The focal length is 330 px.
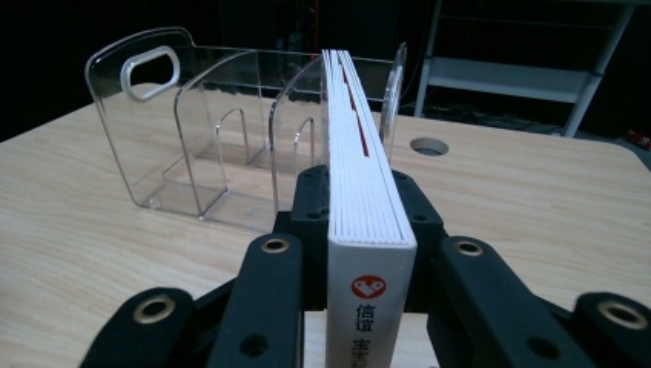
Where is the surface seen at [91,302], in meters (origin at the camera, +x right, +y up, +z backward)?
(-0.173, -0.089, -0.246)

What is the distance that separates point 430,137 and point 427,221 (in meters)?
0.404

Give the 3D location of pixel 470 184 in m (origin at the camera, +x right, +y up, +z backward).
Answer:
(0.161, -0.001, -0.368)

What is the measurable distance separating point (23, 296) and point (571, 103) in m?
2.103

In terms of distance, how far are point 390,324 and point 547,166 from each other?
1.345ft

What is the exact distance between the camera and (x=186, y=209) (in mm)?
331

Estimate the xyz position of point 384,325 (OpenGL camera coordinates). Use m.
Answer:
(0.014, -0.033, -0.078)

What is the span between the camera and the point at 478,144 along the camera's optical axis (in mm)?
440

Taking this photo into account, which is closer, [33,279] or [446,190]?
[33,279]

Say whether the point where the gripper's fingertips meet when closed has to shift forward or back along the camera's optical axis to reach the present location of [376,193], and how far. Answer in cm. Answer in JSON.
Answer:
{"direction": "back", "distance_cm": 3.1}

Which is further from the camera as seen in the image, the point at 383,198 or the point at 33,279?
the point at 33,279

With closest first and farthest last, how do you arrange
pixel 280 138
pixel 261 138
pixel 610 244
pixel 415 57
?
pixel 280 138 < pixel 610 244 < pixel 261 138 < pixel 415 57

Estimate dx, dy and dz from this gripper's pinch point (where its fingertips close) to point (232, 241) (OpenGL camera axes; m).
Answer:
(-0.091, -0.045, -0.185)

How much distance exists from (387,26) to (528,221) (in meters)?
1.391

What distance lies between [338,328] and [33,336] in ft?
0.848

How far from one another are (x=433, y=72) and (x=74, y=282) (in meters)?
1.757

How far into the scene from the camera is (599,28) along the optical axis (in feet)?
4.640

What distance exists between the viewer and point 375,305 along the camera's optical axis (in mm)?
75

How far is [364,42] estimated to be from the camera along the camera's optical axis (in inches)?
62.10

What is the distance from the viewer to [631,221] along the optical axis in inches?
12.61

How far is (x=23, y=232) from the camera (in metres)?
0.306

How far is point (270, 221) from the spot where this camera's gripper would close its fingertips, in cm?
21.2

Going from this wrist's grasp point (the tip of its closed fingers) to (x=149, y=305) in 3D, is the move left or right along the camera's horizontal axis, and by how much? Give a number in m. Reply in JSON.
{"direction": "left", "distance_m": 0.040}

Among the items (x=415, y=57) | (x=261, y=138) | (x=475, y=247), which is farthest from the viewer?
(x=415, y=57)

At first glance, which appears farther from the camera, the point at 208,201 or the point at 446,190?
the point at 446,190

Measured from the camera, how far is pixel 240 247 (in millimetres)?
292

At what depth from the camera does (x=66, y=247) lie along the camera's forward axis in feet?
0.951
